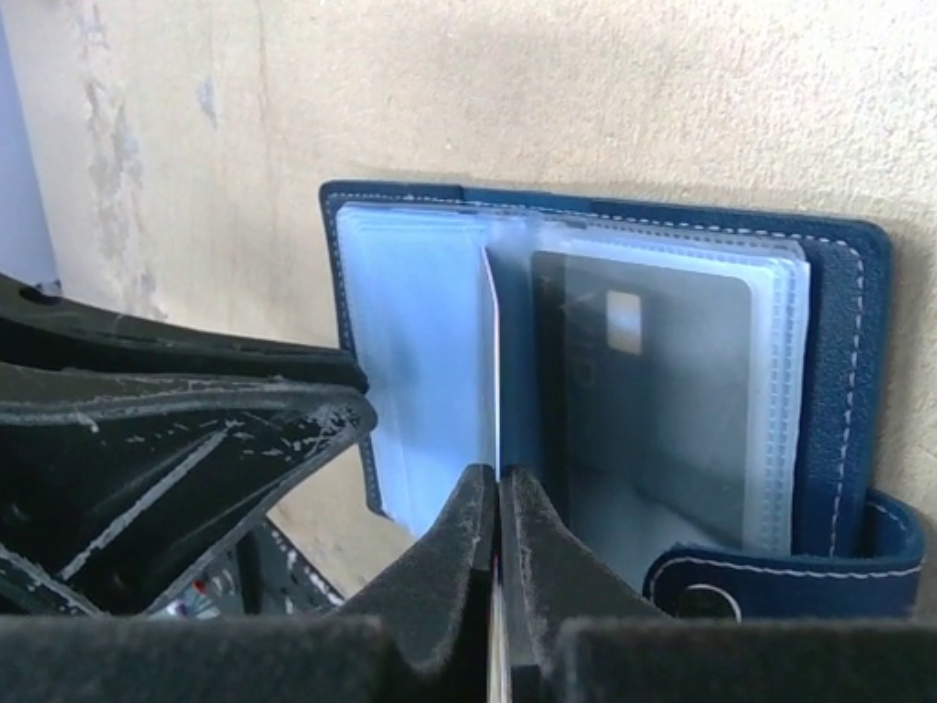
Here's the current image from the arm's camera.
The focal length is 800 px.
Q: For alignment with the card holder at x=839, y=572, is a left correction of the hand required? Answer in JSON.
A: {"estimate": false}
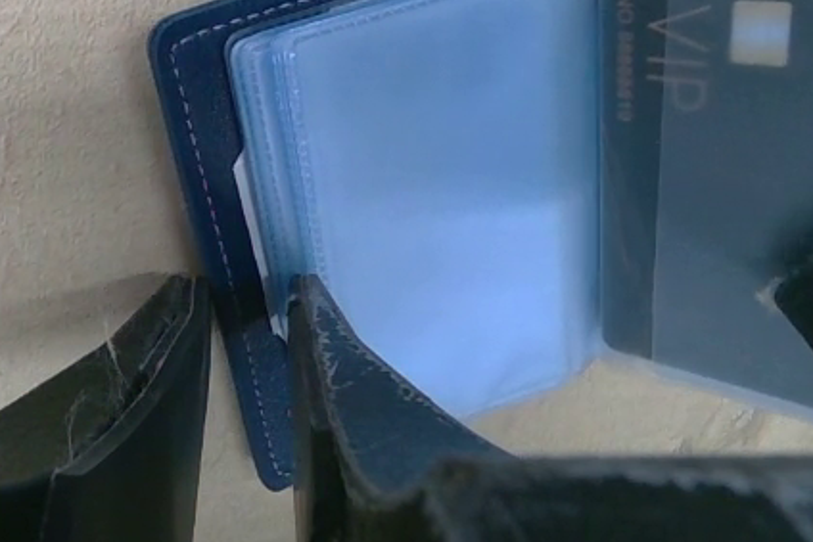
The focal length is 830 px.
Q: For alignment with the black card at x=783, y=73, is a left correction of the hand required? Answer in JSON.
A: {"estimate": false}
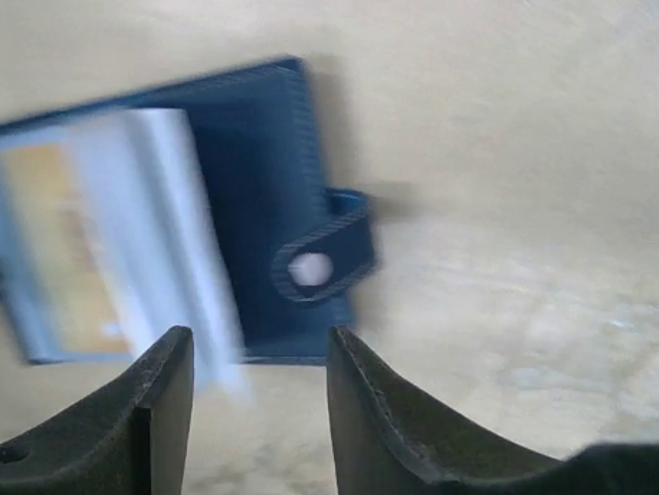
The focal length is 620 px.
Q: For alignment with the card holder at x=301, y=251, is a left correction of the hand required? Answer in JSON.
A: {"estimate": false}
